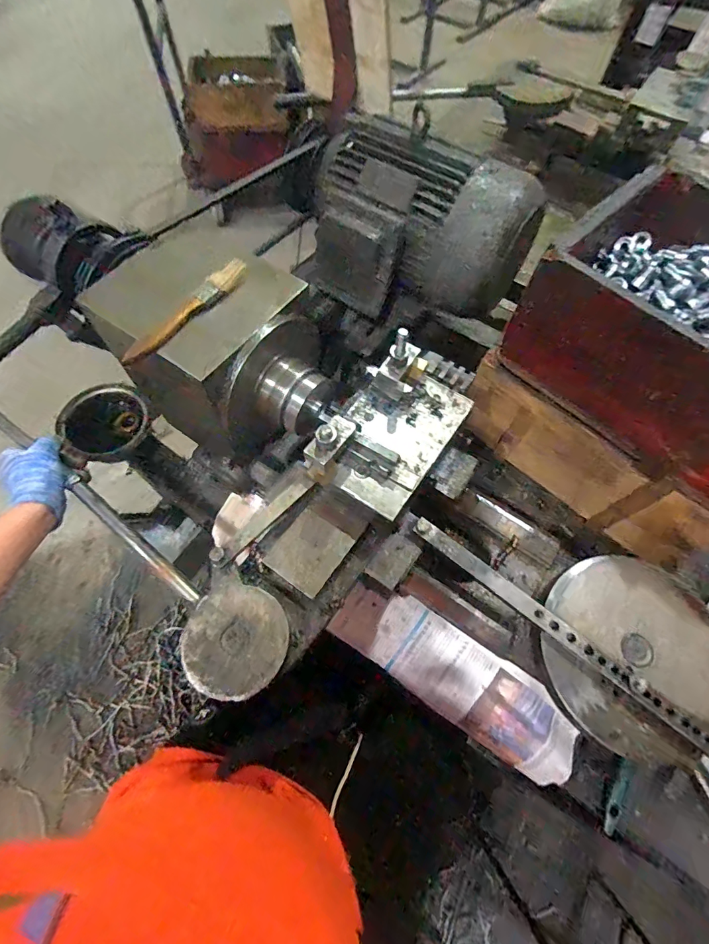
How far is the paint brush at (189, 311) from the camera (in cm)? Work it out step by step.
Opposite edges: (120, 363), (245, 264)
Physical size across the view ≈ 15.0 cm
Size in the image = √((245 − 120)² + (363 − 264)²) = 159 px
Focal length ≈ 430 px
Distance = focal length × physical size / size in the image = 430 × 15.0 / 159 = 40.6 cm
